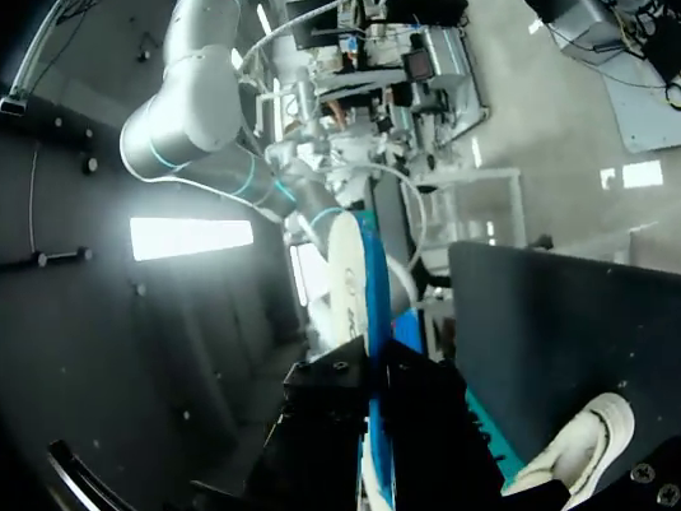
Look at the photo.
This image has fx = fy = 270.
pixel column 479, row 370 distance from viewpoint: 21.5 inches
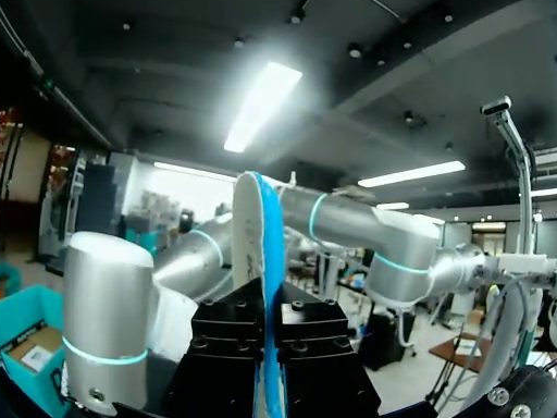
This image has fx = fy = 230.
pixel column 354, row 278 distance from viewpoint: 91.9 inches
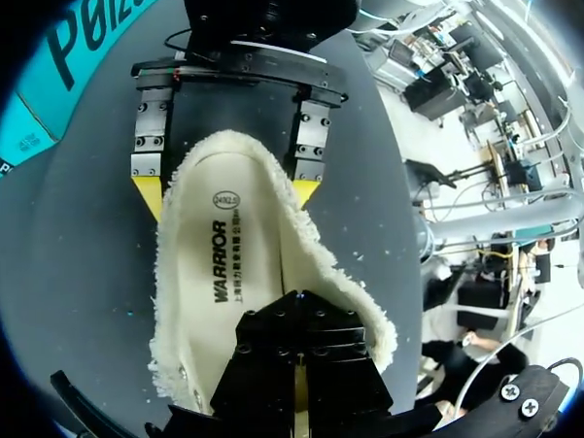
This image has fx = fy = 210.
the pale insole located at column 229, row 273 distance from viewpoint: 4.8 inches
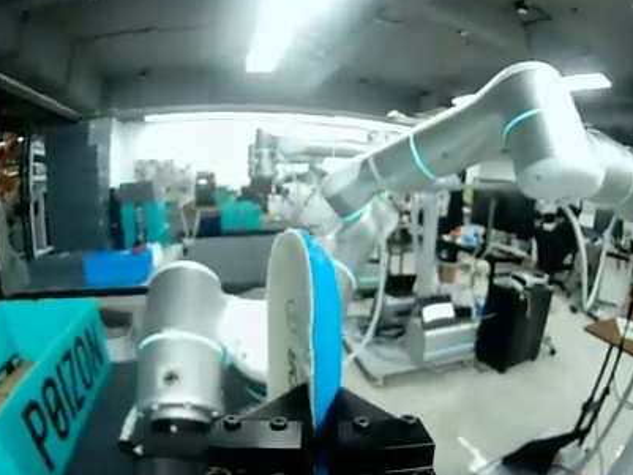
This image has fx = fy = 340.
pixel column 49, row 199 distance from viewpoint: 53.7 inches
